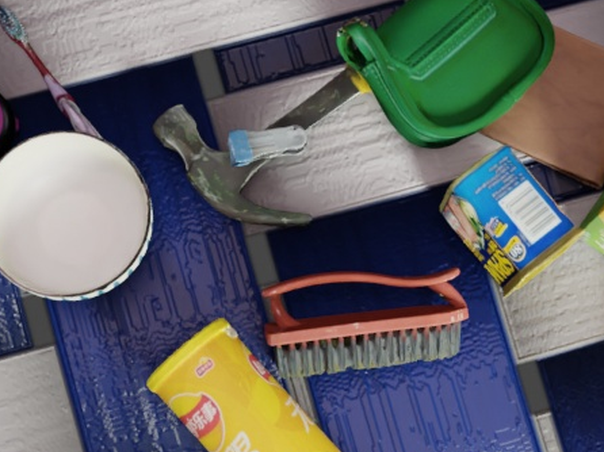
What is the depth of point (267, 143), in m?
0.868
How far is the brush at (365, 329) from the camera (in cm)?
88.2
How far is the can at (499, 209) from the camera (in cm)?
87.9
